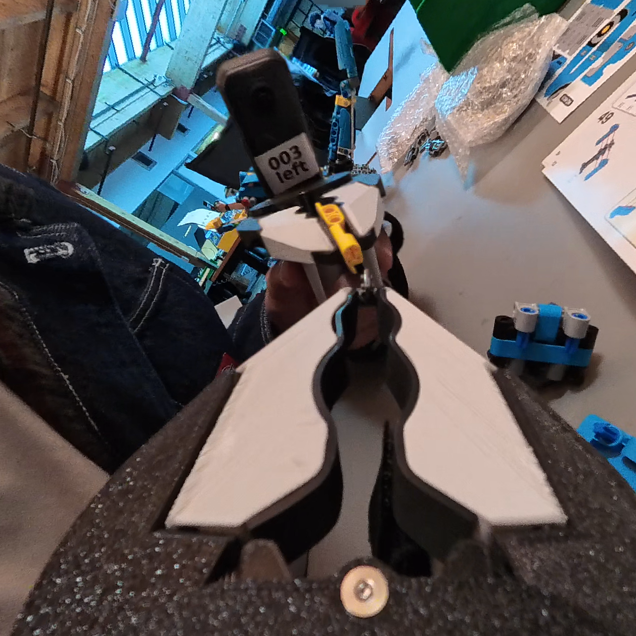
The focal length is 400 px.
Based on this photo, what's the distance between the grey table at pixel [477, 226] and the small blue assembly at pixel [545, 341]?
Approximately 6.4 inches.

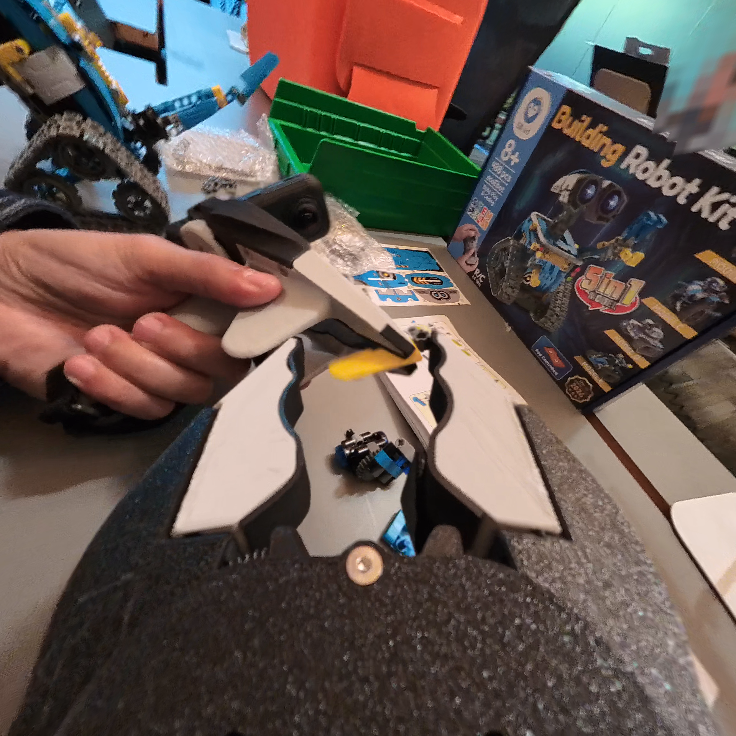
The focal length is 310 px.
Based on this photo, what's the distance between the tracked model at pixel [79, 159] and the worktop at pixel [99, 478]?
Approximately 10.2 inches.

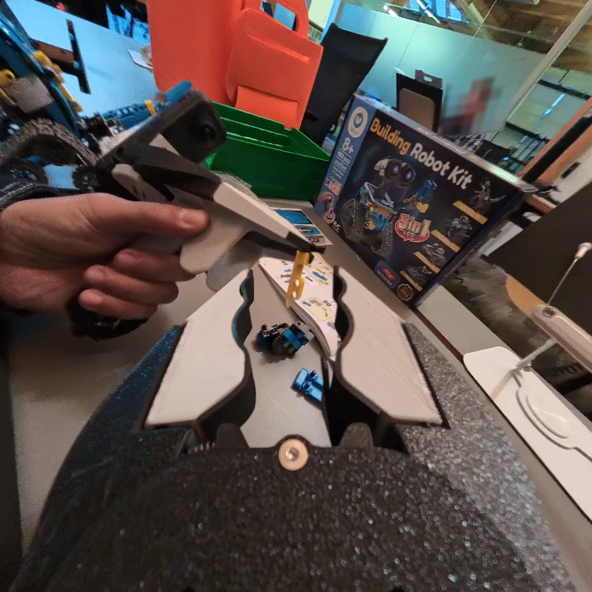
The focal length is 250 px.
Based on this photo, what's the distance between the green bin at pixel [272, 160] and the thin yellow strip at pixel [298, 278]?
Approximately 15.9 inches.

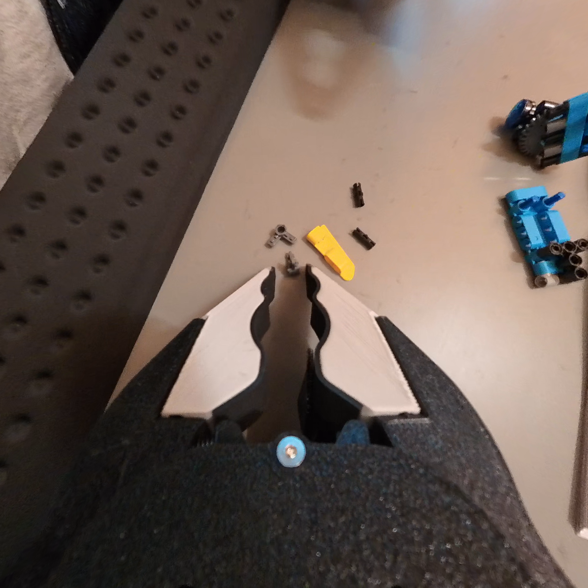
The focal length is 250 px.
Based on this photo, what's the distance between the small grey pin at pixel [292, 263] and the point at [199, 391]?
Approximately 4.0 inches.

